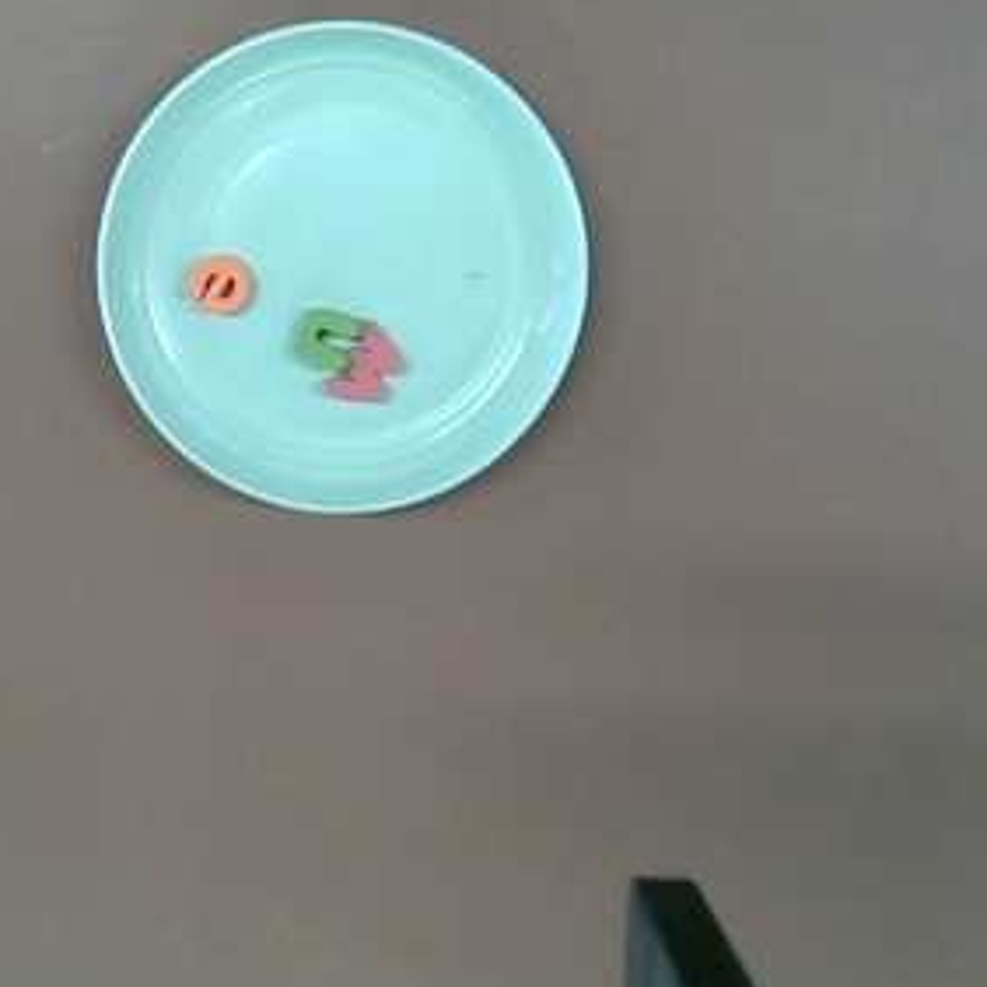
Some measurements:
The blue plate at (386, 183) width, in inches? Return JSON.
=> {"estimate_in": 7.8}
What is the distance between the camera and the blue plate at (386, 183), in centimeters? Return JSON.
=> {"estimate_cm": 56.2}
